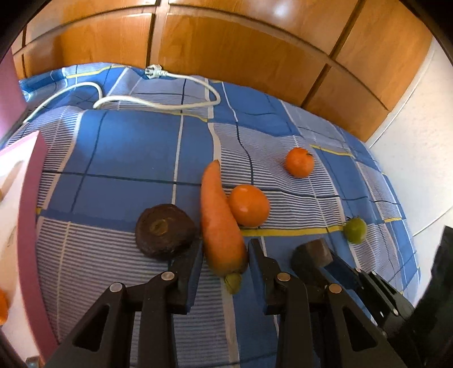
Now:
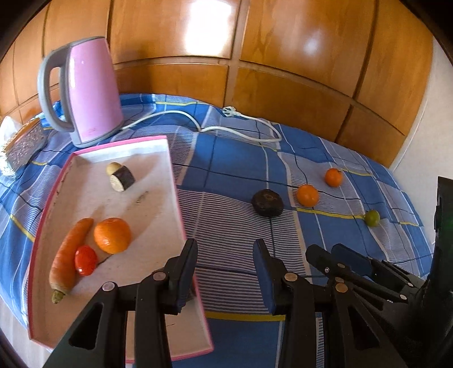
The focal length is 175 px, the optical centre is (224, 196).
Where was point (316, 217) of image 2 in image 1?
[263, 244]
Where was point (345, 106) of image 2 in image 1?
[319, 64]
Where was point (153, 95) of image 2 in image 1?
[63, 70]
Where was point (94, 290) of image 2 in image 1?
out of view
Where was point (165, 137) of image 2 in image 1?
[36, 134]
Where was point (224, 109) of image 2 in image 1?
[147, 70]
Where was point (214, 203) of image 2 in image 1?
[80, 243]
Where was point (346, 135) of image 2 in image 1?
[317, 100]
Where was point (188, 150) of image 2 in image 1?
[68, 144]
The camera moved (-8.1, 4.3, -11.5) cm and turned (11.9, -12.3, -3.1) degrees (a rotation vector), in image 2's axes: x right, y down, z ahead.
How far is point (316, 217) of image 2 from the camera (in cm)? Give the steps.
Same point in image 1: (263, 244)
Lens distortion: too large to triangulate
Estimated depth ≈ 24.0 cm
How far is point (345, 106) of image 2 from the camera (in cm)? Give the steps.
Same point in image 1: (319, 64)
Lens distortion: too large to triangulate
Estimated depth ≈ 39.6 cm
